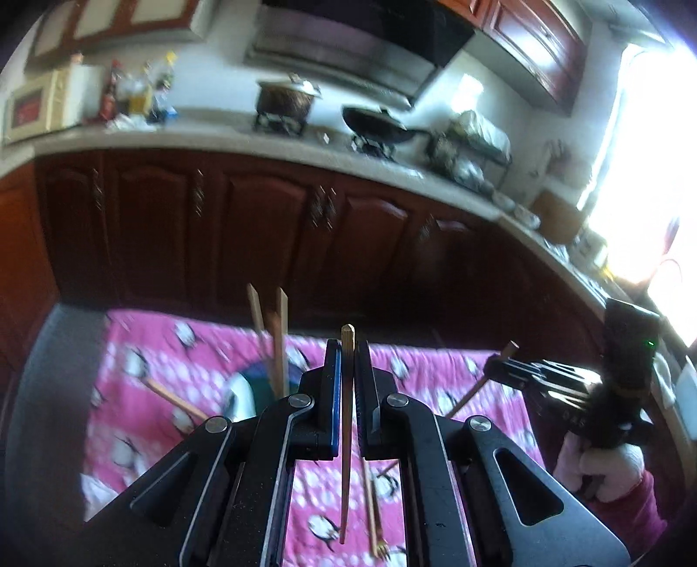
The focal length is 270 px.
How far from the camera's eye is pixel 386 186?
879mm

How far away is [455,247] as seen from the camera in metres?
1.134

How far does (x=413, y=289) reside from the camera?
4.043 ft

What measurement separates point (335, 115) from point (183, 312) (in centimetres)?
116.1

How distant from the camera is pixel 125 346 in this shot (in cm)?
32.4

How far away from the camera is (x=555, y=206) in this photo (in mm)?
1204

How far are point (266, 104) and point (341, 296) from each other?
834 mm

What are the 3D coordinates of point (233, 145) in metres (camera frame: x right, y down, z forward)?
(-0.319, -0.401, 0.652)

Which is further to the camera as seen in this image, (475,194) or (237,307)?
(475,194)

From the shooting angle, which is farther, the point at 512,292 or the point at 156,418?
the point at 512,292

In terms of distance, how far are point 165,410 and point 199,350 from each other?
11.5 cm

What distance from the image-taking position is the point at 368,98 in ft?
3.636

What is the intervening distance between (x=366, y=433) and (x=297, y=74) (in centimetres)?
138.8

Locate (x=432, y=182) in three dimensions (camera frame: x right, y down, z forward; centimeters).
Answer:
(33.3, -39.2, 93.0)

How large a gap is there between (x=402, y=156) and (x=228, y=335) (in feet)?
4.496

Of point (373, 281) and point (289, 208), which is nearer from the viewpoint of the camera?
point (289, 208)

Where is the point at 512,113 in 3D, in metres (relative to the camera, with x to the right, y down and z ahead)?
(1.120, -1.144, 1.255)

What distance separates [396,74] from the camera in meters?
0.978

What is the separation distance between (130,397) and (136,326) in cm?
12.6

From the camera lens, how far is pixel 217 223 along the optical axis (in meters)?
0.807

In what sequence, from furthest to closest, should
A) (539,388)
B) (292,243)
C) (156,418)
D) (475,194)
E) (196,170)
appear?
(475,194), (292,243), (196,170), (156,418), (539,388)

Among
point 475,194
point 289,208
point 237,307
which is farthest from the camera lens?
point 475,194

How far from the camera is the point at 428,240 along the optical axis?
1.070 metres
